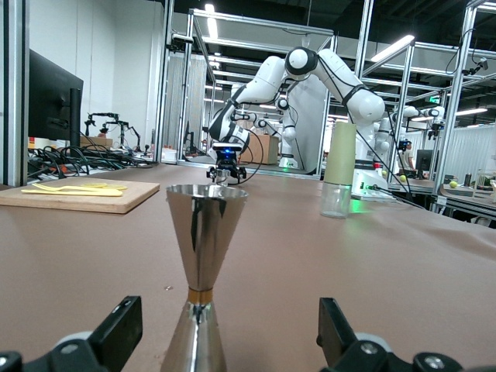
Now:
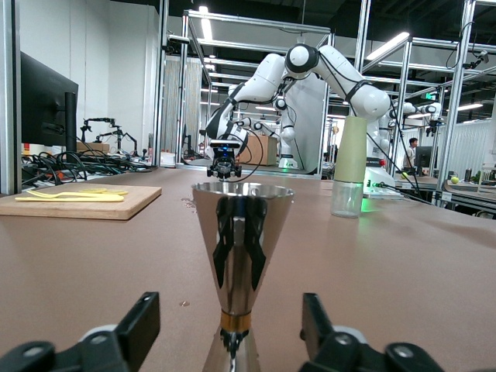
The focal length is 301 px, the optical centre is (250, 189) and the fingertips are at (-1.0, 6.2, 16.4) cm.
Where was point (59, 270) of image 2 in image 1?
[60, 256]
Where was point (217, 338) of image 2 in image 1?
[185, 309]
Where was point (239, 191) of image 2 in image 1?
[206, 193]
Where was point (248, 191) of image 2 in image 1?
[213, 193]
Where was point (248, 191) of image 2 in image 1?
[213, 192]
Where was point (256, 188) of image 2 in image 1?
[220, 190]
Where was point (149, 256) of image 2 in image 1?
[142, 247]
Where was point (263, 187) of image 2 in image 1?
[225, 190]
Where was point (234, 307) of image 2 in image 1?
[200, 285]
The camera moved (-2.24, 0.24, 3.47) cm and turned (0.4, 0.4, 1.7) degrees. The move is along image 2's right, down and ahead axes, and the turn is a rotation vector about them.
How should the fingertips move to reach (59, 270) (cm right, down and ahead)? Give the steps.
Match in image 1: (60, 256)
Lens distortion: small
Corrected for the turn = (60, 256) rotated by (-0.4, -0.4, -1.7) degrees = (59, 264)
Parallax in y = 264 - 270 = -6 px, too small to triangulate
Depth by eye ≈ 29.9 cm
Right of the camera ≈ -19.2 cm
Down from the camera ≈ 8.1 cm
From the fingertips = (right, down, depth) - fingertips = (-19.2, 8.1, 29.9) - (-1.0, 6.2, 16.4) = (-18.2, 1.9, 13.5) cm
Would the fingertips close on that exact spot? no
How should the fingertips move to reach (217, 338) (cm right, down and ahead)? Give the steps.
Match in image 1: (185, 309)
Lens distortion: small
Corrected for the turn = (185, 309) rotated by (-0.4, -0.4, -1.7) degrees = (186, 314)
Parallax in x = 186 - 217 = -31 px
Pixels from centre = 186 - 250 = -64 px
Depth = (focal length · move right - pixels from centre · move ahead) / parallax = (301 · (-2.24) - (-64) · 3.47) / (-31) = (-674.24 - (-222.08)) / (-31) = -452.16 / (-31) = 14.6 cm
Right of the camera = (x - centre x) · depth / focal length = (217 - 250) · 14.6 / 301 = -1.6 cm
Down from the camera = (y - centre y) · depth / focal length = (338 - 189) · 14.6 / 301 = 7.2 cm
From the fingertips = (right, down, depth) - fingertips = (-1.6, 7.2, 14.6) - (-1.0, 6.2, 16.4) = (-0.6, 1.0, -1.8) cm
Would the fingertips close on that exact spot? yes
